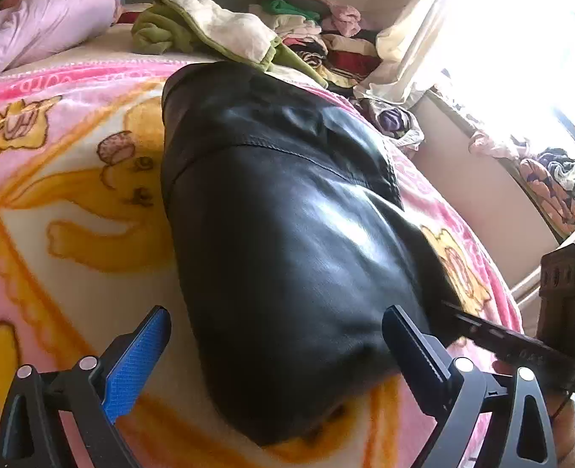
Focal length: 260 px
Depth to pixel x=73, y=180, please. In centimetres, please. 18.4 centimetres.
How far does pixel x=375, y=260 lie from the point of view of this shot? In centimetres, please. Maybe 13.7 centimetres.
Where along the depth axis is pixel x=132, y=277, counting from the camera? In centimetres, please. Maybe 15.9 centimetres.
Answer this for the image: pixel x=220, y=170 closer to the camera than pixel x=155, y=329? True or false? False
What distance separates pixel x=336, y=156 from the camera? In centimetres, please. About 18.0 centimetres.
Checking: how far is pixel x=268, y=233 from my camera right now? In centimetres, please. The depth is 11.3 centimetres.
